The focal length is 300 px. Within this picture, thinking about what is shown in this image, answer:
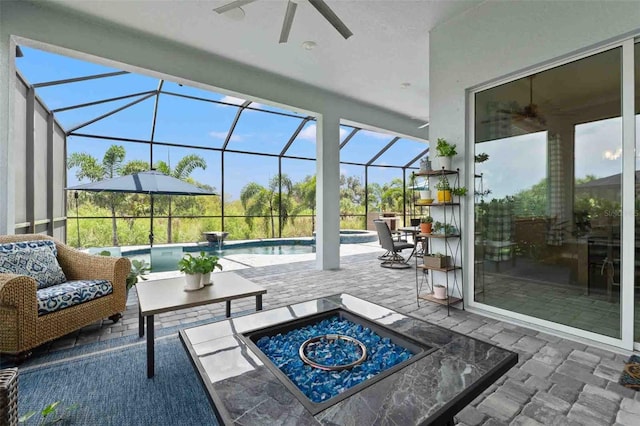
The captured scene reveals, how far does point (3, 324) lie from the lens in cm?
215

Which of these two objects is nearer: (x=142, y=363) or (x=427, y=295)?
(x=142, y=363)

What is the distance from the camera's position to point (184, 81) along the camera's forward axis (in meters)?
4.07

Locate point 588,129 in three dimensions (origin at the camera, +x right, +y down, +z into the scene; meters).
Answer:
(2.33, -0.73, 2.57)

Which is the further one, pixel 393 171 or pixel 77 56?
pixel 393 171

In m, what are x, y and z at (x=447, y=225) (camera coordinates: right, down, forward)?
(1.49, 0.15, 3.46)

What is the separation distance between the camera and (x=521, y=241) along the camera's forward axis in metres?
3.04

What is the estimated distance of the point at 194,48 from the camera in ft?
13.1

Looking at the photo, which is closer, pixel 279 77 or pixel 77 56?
pixel 77 56

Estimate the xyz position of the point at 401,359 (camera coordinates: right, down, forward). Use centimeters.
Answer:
(45, 81, 164)

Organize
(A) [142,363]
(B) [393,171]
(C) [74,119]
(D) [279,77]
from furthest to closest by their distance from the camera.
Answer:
(B) [393,171] > (C) [74,119] > (D) [279,77] > (A) [142,363]

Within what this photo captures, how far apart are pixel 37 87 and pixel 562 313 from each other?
7.09m

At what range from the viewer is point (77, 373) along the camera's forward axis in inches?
83.9

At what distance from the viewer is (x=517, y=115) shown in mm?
3070

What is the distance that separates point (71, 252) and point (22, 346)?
1048 mm

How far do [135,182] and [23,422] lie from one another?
3.93 meters

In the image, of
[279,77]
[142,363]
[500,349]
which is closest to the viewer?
[500,349]

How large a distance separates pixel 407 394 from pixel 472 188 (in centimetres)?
272

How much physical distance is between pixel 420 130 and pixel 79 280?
24.2 feet

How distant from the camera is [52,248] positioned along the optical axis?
2.89 m

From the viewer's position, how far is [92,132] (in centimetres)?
676

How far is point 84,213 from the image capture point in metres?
8.38

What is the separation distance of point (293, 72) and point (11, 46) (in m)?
3.27
